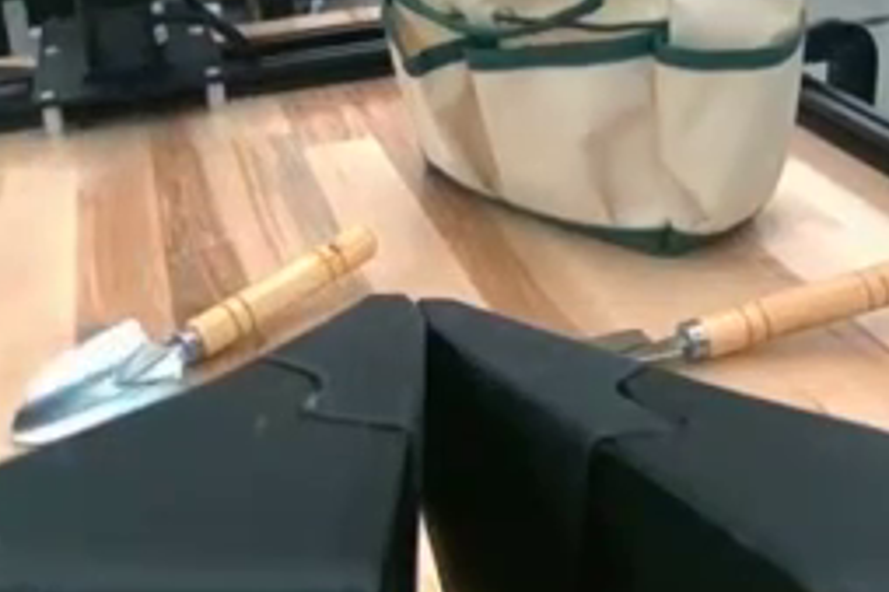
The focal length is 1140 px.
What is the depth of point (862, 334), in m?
0.439
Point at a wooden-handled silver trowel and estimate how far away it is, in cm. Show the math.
Pixel: (124, 369)
Endpoints: (15, 413), (345, 275)
Size in the image = √((345 − 15)² + (413 − 275)²) = 358 px
True size ≈ 15.0 cm
Distance = focal length × true size ÷ size in the image = 1140 × 15.0 ÷ 358 = 47.8 cm
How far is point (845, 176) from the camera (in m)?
0.566
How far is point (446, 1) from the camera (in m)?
0.514
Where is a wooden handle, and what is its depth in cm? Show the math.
Pixel: (232, 320)
Endpoints: (199, 342), (376, 242)
Size in the image = √((376 − 199)² + (342 − 242)²) = 203 px
True size ≈ 9.0 cm
Distance = focal length × true size ÷ size in the image = 1140 × 9.0 ÷ 203 = 50.5 cm
